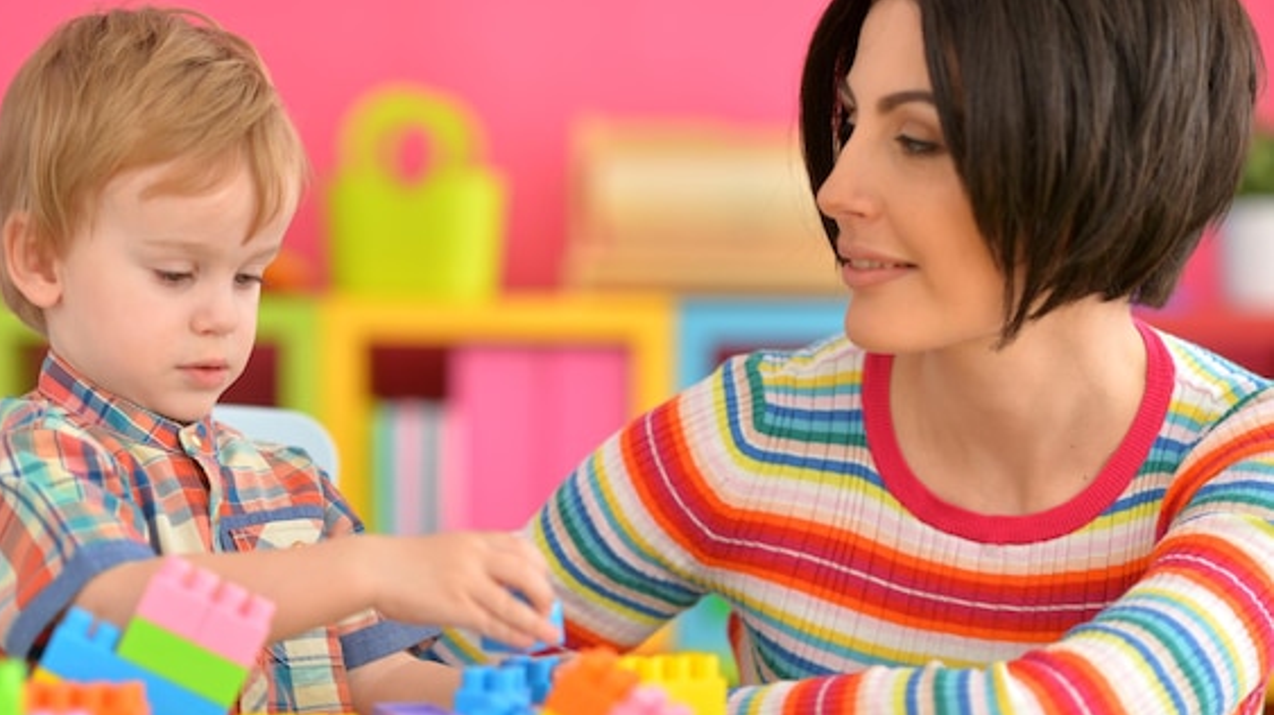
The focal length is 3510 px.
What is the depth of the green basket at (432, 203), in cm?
331.6
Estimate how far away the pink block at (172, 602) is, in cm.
141.5
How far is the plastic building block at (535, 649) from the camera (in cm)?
153.4
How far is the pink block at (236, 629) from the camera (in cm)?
141.7
